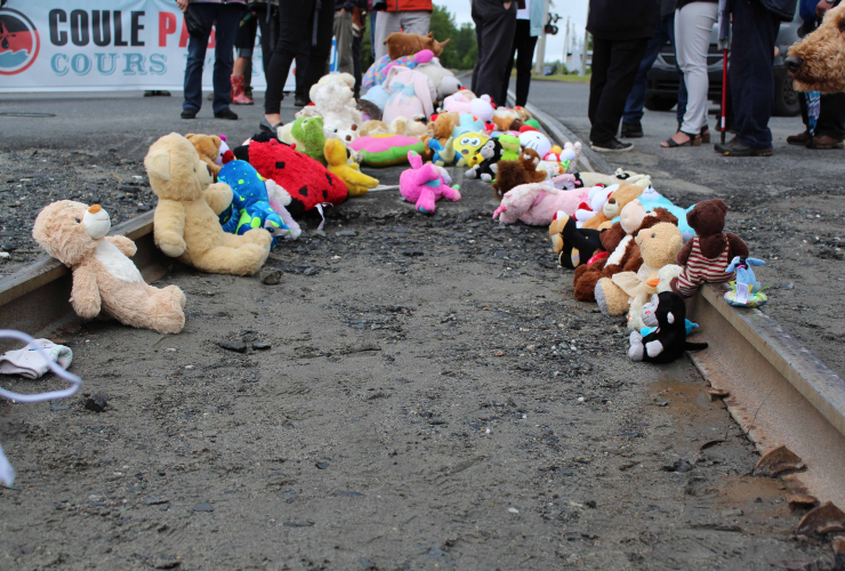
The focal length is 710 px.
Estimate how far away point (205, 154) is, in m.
4.02
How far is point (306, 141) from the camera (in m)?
5.02
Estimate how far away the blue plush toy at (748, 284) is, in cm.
250.6
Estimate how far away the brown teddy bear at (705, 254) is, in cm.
271.7
